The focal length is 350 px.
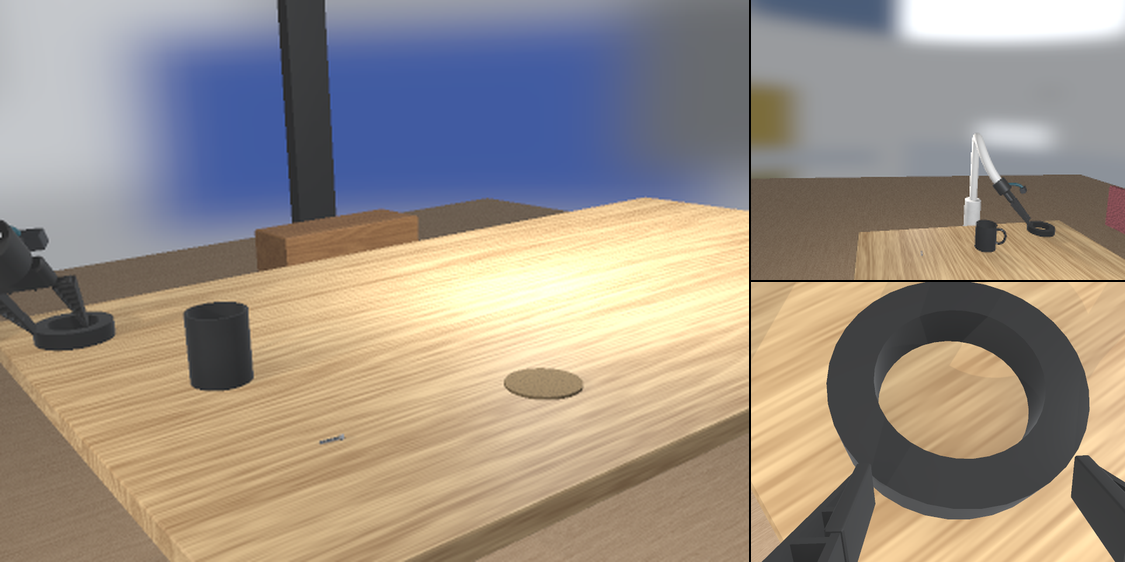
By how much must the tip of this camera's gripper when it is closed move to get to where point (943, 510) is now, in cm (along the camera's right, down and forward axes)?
(-1.0, 1.3, 1.0)

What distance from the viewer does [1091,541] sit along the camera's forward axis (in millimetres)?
151

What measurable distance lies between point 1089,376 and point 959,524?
0.351 ft

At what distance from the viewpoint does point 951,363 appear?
0.184 meters

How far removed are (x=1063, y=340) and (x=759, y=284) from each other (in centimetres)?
16.9

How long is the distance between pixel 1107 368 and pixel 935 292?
103mm

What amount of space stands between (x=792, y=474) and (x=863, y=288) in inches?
4.48

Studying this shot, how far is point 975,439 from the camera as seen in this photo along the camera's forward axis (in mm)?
167

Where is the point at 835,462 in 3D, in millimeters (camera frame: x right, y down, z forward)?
(-47, 18, 157)

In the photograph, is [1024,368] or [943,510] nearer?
[943,510]

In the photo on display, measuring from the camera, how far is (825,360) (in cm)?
17.9

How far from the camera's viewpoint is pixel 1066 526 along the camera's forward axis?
6.01 inches

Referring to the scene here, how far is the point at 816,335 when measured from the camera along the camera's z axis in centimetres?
18.5

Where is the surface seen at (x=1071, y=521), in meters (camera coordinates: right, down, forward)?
(0.059, 0.044, 0.154)

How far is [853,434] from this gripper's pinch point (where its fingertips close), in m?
0.051

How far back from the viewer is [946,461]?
136mm

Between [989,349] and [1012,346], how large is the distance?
16 mm

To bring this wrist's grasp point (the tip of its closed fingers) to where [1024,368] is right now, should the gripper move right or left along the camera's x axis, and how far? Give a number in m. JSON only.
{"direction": "right", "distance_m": 0.031}

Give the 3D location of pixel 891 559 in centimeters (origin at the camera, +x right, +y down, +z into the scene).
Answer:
(-1.9, 5.6, 14.2)

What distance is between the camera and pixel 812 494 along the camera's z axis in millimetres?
150

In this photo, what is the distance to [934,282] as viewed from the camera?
17.5 cm

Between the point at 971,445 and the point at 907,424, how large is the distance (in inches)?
1.26

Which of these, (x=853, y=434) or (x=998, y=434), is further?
(x=998, y=434)

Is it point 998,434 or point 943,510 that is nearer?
point 943,510
